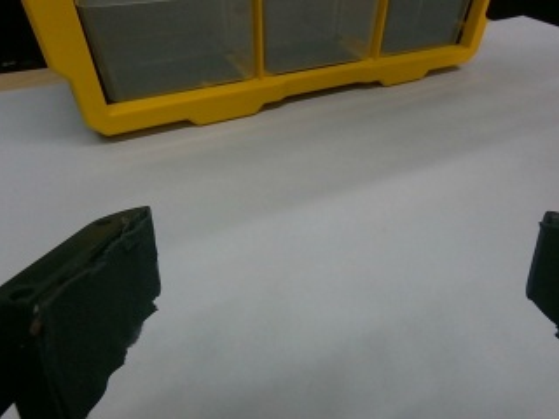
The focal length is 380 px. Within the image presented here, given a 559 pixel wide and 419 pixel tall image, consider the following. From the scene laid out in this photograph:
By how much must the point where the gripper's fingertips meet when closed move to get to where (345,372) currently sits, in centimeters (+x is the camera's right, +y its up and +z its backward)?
(1.1, -6.3, -5.0)

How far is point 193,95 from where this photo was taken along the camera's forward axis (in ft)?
0.983

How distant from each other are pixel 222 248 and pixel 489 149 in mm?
229

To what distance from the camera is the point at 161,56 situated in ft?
0.920

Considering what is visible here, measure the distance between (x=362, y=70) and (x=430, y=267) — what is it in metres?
0.220

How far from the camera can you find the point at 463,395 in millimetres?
155

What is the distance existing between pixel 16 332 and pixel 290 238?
0.168m

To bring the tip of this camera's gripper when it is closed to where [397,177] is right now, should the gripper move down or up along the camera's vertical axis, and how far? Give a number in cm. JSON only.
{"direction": "up", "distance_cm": 3.1}

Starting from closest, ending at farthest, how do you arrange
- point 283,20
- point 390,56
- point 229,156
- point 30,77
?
point 229,156
point 283,20
point 390,56
point 30,77

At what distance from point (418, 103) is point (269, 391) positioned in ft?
0.970

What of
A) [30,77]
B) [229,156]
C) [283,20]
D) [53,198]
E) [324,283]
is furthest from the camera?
[30,77]

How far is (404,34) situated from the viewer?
1.189ft

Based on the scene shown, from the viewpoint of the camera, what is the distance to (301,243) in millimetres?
217

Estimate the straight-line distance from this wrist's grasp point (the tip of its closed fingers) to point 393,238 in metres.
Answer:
0.120

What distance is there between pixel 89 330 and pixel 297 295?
5.19 inches

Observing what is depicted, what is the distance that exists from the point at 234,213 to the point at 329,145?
0.336ft

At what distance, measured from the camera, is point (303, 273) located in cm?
20.2

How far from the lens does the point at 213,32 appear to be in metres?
0.285

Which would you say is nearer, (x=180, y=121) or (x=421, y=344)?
(x=421, y=344)

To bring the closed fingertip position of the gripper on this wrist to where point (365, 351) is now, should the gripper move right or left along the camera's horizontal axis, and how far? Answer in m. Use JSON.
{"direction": "right", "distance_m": 0.021}

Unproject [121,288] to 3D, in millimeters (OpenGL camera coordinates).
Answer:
(-31, -16, -78)

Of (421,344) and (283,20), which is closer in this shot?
(421,344)

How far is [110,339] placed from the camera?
0.075 meters

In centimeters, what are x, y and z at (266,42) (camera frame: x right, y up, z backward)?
(-1.0, 13.5, -30.8)

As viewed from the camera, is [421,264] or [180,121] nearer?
[421,264]

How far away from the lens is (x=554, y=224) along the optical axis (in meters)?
0.076

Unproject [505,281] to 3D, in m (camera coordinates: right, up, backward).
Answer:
(0.124, -0.040, -0.198)
